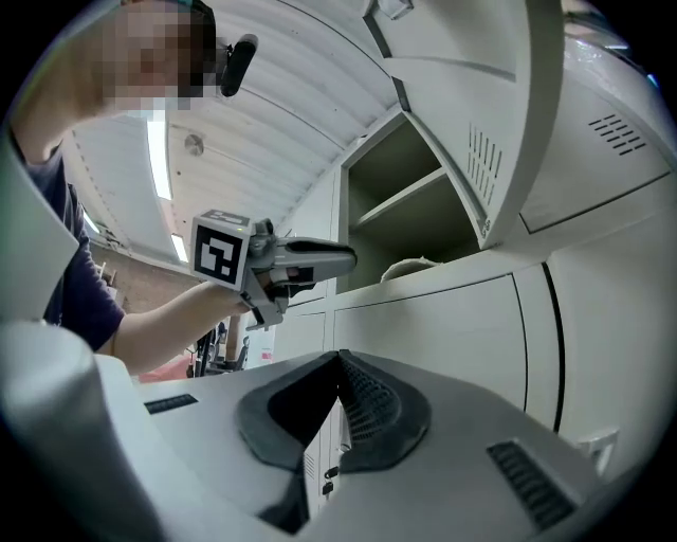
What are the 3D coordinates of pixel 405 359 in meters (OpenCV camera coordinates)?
(0.077, 0.103, 0.166)

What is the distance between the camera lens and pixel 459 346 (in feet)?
0.419

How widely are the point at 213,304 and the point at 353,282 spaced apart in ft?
0.840

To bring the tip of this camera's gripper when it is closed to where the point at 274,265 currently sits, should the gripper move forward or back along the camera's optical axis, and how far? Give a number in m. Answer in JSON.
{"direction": "forward", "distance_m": 0.060}

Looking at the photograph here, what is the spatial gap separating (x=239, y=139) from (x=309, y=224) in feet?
5.127

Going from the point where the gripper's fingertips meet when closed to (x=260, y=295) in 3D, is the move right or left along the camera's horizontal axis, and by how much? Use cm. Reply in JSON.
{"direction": "left", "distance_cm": 8.1}

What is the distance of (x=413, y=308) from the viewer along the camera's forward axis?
0.588 ft

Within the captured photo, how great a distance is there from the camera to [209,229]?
0.127 m

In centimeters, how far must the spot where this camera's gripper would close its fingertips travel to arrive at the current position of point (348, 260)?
12.2

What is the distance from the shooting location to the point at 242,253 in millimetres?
141

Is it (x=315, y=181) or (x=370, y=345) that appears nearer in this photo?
(x=370, y=345)

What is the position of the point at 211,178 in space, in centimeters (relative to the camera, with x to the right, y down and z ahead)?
(-158.6, -114.9, 148.8)

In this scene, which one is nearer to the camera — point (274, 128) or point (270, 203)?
point (274, 128)

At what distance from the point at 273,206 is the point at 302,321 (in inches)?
84.66

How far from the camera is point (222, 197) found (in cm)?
179.6

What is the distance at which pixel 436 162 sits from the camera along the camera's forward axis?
40.4 centimetres

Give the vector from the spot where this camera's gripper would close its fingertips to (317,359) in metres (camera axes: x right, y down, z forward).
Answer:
(-0.007, 0.003, -0.012)

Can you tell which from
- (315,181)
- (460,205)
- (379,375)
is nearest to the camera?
(379,375)

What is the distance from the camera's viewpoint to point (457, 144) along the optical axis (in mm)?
143

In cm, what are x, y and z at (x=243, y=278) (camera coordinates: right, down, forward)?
(-10.1, 0.8, 15.3)

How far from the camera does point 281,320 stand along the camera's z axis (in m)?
0.216

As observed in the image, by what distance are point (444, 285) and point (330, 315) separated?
0.674 feet

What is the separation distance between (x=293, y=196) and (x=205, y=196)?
1291mm

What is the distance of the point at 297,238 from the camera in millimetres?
232

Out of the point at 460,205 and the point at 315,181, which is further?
the point at 315,181

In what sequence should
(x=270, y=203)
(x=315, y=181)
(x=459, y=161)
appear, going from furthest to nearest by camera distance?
1. (x=270, y=203)
2. (x=315, y=181)
3. (x=459, y=161)

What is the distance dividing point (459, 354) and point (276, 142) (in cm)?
187.9
